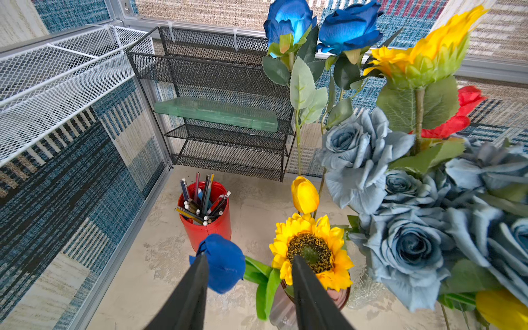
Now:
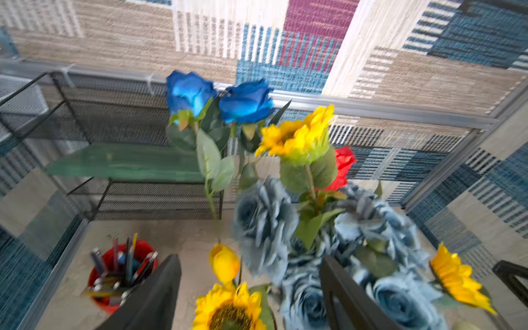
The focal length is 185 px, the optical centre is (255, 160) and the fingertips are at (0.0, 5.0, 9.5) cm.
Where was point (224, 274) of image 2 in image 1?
[305, 204]
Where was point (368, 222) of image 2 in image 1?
[498, 166]
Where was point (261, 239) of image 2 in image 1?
[362, 160]
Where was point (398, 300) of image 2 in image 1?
out of view
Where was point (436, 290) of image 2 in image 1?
out of view
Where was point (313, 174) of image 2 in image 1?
[424, 109]
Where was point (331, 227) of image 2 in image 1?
[437, 174]
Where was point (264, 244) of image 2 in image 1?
[366, 164]
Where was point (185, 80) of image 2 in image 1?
[289, 4]
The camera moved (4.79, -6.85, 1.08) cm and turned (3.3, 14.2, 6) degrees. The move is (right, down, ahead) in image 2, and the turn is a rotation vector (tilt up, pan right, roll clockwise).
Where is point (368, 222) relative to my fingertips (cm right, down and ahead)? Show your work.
In image 1: (498, 166)
Lens distortion: small
Corrected for the turn = (498, 166) rotated by (-3.3, -14.2, -6) degrees = (402, 156)
Parallax in y = 156 − 222 = -66 px
Pixels from centre = 156 − 160 = -4 px
Depth = (focal length × move down − pixels from centre × move ahead) ÷ parallax = (185 × (-6.85) − (-4) × 1.08) ÷ (-66) = (-1267.25 − (-4.32)) ÷ (-66) = -1262.93 ÷ (-66) = 19.1 cm
Right of the camera ≈ 11.6 cm
Down from the camera ≈ 6.1 cm
Offset = (right, down, depth) − fingertips = (11.6, 6.1, 19.1) − (0.0, 5.0, 9.5) = (11.6, 1.1, 9.6) cm
Is that point where the fingertips would close? no
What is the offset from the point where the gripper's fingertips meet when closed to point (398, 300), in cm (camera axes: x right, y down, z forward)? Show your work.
In image 1: out of view, so can't triangulate
Depth ≈ 15.8 cm
Right of the camera ≈ 12.3 cm
Down from the camera ≈ 11.3 cm
Offset = (right, down, depth) − fingertips = (12.3, 11.3, 15.8) − (0.0, 5.0, 9.5) = (12.3, 6.3, 6.3) cm
Is that point where the fingertips would close? no
